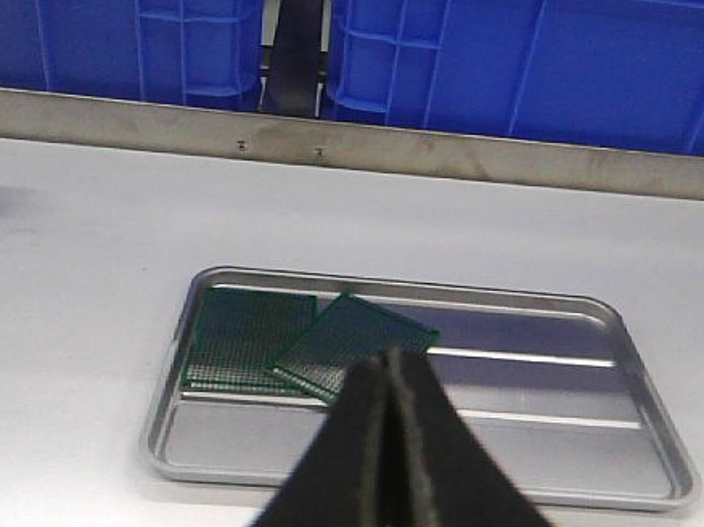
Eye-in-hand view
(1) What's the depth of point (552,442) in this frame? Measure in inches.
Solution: By my estimate, point (552,442) is 14.4 inches from the camera.
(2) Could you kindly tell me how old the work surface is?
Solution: I'm sorry, but I can't tell the age of the work surface from this photo.
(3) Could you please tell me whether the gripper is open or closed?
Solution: The gripper appears to be closed.
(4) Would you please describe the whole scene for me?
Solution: A shallow silver metal tray sits on a white work surface, holding two green perforated boards, one resting partly over the other. Blue plastic bins stand in the background behind a metal rail. A dark, blurry gripper is visible at the bottom of the view.
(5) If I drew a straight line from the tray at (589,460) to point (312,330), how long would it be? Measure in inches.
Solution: In the real scene, the tray at (589,460) and point (312,330) are separated by 5.8 inches, point to point.
